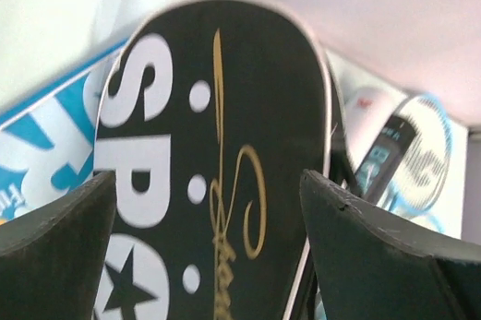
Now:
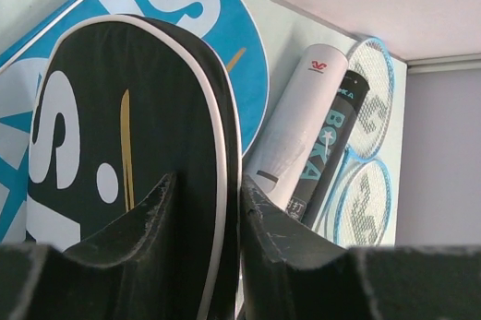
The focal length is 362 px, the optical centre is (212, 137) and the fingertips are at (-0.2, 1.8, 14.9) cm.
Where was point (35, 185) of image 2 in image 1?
[113, 129]
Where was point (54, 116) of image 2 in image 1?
[142, 67]
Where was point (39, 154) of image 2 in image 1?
[120, 103]
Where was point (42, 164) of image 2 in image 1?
[126, 108]
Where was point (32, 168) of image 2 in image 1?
[112, 115]
